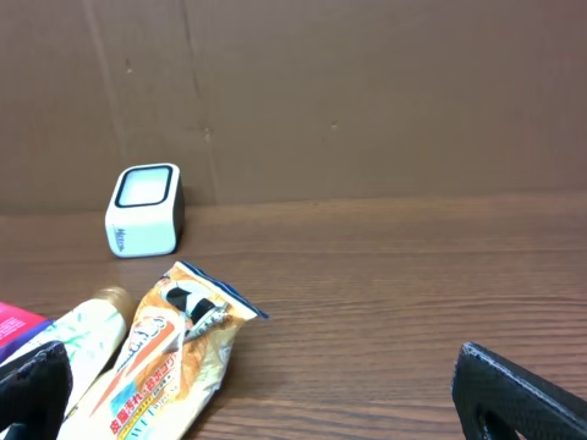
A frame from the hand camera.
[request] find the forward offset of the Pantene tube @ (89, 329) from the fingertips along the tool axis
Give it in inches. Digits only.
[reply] 7.7
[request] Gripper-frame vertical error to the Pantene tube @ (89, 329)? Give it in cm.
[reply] 15.5 down
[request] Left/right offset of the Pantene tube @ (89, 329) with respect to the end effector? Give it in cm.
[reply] 14.6 left
